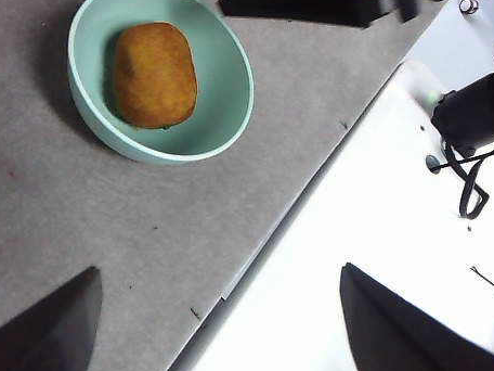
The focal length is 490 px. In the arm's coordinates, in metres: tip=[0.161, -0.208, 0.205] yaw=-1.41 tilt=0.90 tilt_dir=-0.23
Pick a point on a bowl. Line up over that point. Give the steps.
Bowl: at (124, 4)
Where the gripper would land: (79, 347)
Error right in the image ≈ -0.007 m, after correcting for the viewing angle (in raw pixels, the point is right of the landing spot)
Error up in the image ≈ 0.202 m
Image right, in the arm's axes = (cos(yaw), sin(yaw)) = (cos(-1.41), sin(-1.41)) = (0.160, -0.987)
Image up, in the arm's axes = (-sin(yaw), cos(yaw)) = (0.987, 0.160)
Move = error right × image right + error up × image up = -0.007 × (0.160, -0.987) + 0.202 × (0.987, 0.160) = (0.198, 0.039) m
New position = tip + move = (0.161, -0.208) + (0.198, 0.039) = (0.359, -0.169) m
Length of the move = √(0.198² + 0.039²) = 0.202 m
Lined up to begin with (within 0.02 m)? 0.202 ≥ 0.02, so no
